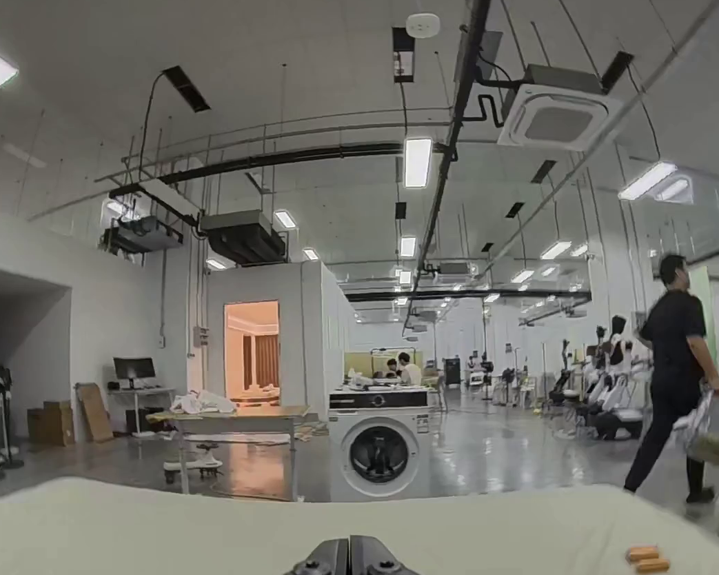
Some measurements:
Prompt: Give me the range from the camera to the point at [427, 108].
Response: 6.17 meters

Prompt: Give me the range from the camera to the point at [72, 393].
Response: 4.58 meters

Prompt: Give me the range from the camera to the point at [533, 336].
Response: 8.11 meters

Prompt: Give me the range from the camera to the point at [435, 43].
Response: 4.98 meters

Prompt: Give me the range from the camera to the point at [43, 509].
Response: 0.78 meters

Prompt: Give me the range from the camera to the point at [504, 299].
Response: 8.60 meters

